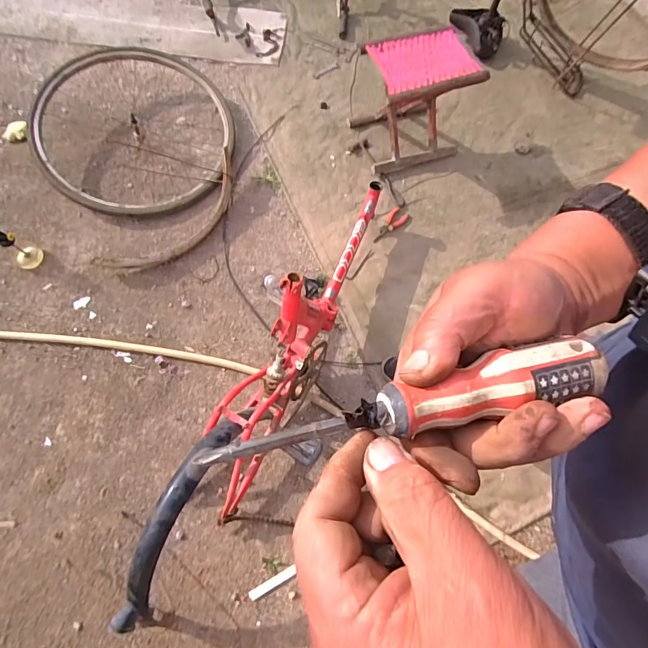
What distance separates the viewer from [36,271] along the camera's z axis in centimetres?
121.6

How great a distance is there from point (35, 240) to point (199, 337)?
1.895 ft

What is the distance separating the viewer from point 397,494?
0.500 feet

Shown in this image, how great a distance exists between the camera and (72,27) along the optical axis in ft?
5.238

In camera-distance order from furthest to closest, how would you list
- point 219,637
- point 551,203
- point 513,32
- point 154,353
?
point 513,32
point 551,203
point 154,353
point 219,637

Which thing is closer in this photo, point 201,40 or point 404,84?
point 404,84

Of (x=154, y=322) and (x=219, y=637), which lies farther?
(x=154, y=322)

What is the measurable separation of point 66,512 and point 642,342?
3.869 ft

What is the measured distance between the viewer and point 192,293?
4.126ft

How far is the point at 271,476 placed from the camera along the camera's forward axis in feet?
3.558

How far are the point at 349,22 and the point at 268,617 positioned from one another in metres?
2.047

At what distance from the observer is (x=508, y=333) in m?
0.202

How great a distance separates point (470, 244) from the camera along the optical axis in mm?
1338

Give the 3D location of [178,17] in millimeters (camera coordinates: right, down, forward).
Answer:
(-572, -1201, 1662)

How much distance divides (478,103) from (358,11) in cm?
66.2

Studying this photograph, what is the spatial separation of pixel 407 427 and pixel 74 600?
1107mm

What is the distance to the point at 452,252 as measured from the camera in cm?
130.3

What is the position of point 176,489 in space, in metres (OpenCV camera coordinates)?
(-0.279, 0.313, 0.800)

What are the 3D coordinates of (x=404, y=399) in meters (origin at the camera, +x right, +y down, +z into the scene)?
(0.034, 0.032, 0.179)

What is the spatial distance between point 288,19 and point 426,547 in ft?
6.604

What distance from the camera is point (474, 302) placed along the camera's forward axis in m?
0.193

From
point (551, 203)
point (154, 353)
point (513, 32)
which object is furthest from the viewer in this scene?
point (513, 32)

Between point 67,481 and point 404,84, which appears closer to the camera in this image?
point 67,481
